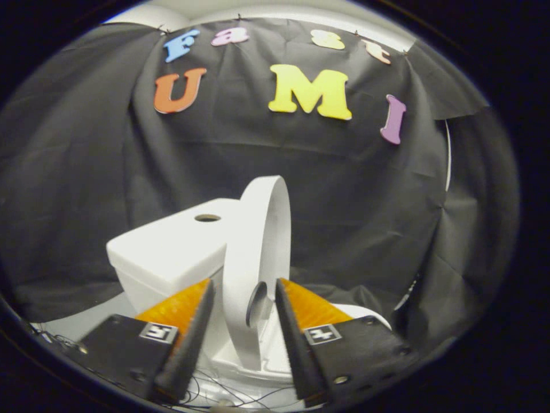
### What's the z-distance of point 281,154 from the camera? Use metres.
About 0.871 metres.

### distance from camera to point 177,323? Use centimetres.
About 7.1 centimetres.

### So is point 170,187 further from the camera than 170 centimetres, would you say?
No.

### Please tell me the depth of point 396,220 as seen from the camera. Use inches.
About 36.1 inches.

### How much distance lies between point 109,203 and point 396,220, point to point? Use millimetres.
About 1658 millimetres.

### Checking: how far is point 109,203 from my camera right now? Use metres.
About 0.720 metres.

